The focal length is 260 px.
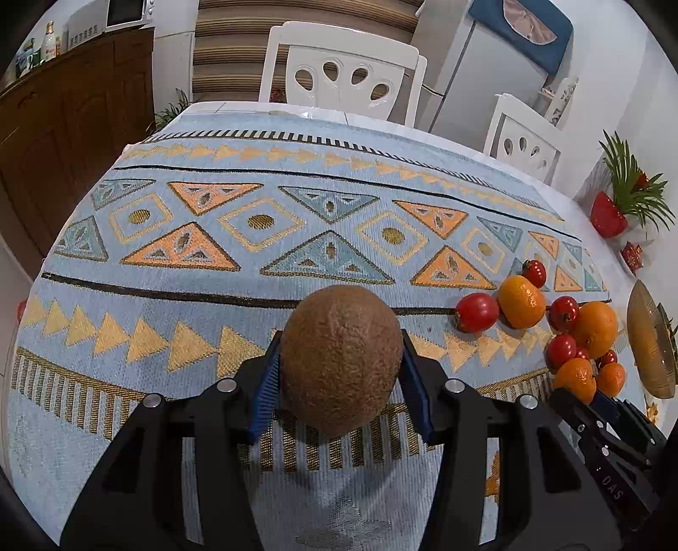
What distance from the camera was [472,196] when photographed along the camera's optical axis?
0.276 metres

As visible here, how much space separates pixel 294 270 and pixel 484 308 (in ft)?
0.405

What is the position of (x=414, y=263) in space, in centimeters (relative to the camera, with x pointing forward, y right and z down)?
(18.9, 5.6, -0.6)

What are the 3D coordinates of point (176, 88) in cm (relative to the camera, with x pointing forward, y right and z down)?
(112.5, -104.8, -118.0)

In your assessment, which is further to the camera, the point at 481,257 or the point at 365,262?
the point at 481,257

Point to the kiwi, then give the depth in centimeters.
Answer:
(341, 360), 8.0 centimeters

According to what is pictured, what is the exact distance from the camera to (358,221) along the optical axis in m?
0.201

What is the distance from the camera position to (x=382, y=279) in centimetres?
17.3

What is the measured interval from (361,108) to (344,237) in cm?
47.8

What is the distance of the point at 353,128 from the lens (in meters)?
0.347

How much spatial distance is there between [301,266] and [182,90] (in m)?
1.815

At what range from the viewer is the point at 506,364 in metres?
0.153

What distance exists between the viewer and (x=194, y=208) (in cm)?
17.1

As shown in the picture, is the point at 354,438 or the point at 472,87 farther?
the point at 472,87

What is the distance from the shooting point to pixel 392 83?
48.7 centimetres

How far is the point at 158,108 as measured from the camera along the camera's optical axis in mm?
1189

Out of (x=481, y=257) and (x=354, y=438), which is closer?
(x=354, y=438)

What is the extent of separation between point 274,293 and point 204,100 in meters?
1.795
